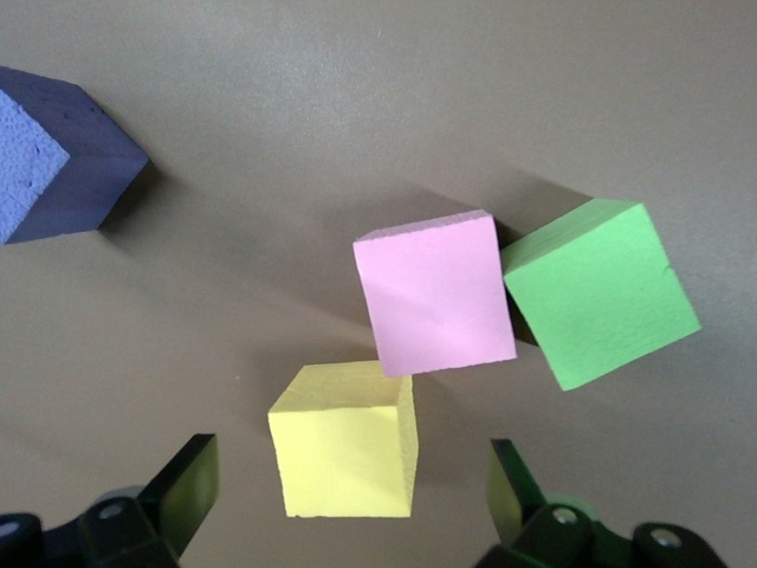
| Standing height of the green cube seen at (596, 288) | 2.4 in |
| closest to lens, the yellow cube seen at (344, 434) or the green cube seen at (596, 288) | the green cube |
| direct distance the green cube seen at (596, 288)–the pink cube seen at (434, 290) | 2.6 in |
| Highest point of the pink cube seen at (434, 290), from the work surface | 2.3 in |
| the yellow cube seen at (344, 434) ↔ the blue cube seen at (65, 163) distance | 7.0 in |
